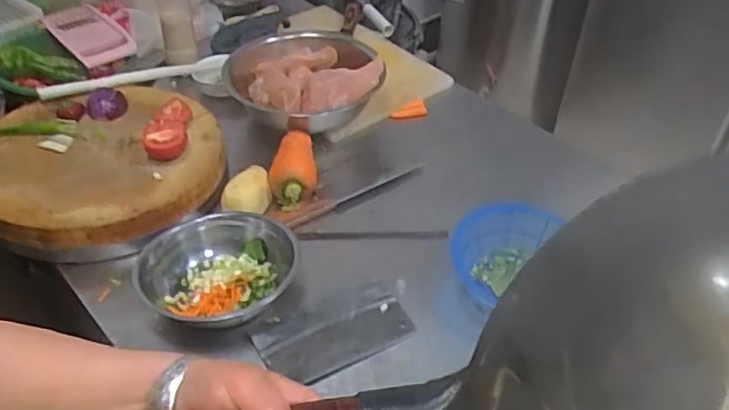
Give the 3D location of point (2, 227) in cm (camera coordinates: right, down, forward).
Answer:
(-47.6, 3.0, 83.9)

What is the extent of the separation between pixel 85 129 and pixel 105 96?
0.07 meters

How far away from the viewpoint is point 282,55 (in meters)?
1.17

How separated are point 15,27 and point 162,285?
29.55 inches

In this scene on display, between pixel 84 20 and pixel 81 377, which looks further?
pixel 84 20

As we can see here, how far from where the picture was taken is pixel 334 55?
1156 millimetres

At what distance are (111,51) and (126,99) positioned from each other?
0.12m

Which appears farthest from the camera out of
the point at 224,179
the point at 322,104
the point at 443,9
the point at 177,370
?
the point at 443,9

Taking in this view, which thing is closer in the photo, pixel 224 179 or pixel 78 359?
pixel 78 359

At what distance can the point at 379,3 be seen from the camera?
184.7 centimetres

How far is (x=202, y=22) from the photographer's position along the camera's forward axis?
133.8 centimetres

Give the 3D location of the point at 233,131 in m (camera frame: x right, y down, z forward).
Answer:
(-0.255, -0.142, 1.231)

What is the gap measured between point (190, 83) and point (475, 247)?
66.3 cm

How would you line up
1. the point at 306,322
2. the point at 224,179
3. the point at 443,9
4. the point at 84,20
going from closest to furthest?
1. the point at 306,322
2. the point at 224,179
3. the point at 84,20
4. the point at 443,9

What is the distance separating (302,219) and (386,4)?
1120 mm

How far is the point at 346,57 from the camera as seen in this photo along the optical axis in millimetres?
1198

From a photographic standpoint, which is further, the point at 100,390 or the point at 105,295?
the point at 105,295

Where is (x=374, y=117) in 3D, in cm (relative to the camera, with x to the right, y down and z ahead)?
(1.9, -16.5, 117.7)

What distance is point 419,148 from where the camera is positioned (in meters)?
1.07

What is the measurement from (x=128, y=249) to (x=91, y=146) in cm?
20.2

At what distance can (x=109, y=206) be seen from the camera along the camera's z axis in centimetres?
86.5

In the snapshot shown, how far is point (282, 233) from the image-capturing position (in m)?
0.88

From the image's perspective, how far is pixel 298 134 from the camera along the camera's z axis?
3.360ft
